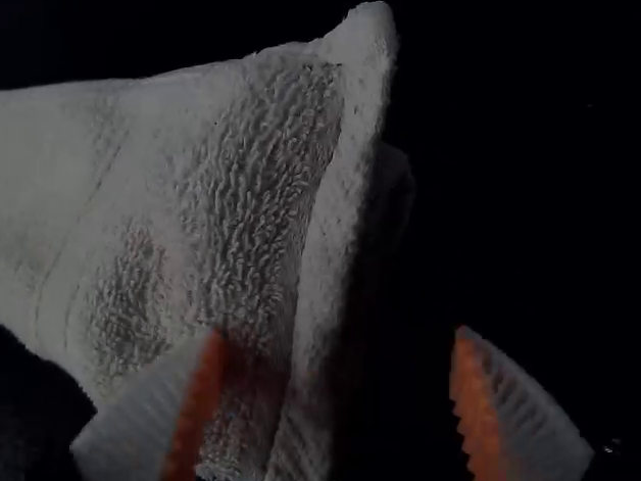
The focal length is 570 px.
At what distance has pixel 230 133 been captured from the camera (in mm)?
125

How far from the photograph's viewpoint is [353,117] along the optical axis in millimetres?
118

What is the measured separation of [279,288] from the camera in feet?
0.407

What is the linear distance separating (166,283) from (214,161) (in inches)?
1.23

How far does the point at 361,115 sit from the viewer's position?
11.6 centimetres

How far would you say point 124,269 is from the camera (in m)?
0.132

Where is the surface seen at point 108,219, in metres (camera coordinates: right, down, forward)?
(-0.056, -0.006, 0.140)

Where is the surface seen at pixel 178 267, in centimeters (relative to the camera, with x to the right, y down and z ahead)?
(-3.4, 0.6, 13.1)

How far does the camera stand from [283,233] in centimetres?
12.5

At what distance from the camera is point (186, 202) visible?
130 millimetres

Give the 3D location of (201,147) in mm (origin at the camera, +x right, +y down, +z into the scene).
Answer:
(-28, -22, 129)

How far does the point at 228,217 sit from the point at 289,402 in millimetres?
44

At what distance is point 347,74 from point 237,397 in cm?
7.6

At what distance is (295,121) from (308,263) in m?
0.032

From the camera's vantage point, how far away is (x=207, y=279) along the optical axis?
127 mm

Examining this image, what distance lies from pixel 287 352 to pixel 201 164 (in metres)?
0.047

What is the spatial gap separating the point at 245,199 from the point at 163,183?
25mm

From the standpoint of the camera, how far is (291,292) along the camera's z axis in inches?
4.85
